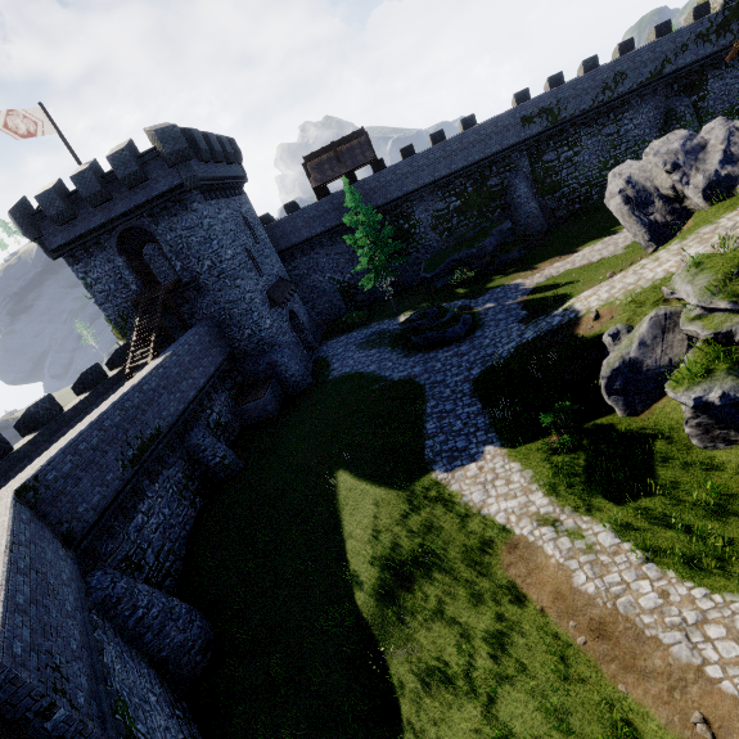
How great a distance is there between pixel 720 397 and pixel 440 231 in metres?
31.1

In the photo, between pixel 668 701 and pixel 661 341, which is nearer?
pixel 668 701

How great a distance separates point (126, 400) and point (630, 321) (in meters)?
20.1

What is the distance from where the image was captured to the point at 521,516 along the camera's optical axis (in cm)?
1230

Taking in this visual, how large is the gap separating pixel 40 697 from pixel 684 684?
11.1 meters

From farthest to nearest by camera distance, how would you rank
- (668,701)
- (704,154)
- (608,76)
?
(608,76) → (704,154) → (668,701)

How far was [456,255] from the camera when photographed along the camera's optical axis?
3346 cm

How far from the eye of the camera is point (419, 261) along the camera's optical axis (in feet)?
129

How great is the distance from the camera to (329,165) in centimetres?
3633

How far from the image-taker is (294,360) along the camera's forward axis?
1107 inches

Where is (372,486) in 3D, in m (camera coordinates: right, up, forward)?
(0.08, -4.62, 16.34)

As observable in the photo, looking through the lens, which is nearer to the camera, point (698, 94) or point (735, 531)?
point (735, 531)

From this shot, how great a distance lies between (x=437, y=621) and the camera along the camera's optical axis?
11929mm

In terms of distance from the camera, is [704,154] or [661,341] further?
[704,154]

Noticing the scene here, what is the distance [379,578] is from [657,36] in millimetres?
47432

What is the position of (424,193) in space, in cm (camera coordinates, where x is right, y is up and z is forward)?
(491, 1578, 3668)

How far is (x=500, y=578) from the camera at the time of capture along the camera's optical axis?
37.5 feet

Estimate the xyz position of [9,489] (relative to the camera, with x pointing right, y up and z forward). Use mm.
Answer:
(-10847, -3593, 12329)

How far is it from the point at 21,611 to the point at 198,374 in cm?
1649

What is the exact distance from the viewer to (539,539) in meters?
11.5

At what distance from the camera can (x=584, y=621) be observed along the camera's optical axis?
973 centimetres

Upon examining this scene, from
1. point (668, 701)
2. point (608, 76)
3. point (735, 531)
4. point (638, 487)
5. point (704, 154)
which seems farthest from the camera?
point (608, 76)

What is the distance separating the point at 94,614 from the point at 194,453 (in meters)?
8.84
